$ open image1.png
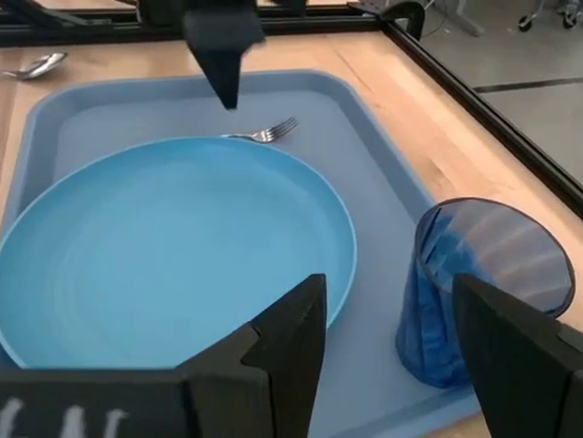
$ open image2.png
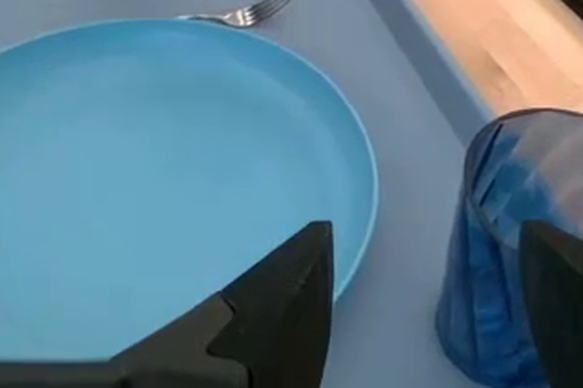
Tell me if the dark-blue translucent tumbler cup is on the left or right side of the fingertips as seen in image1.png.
Right
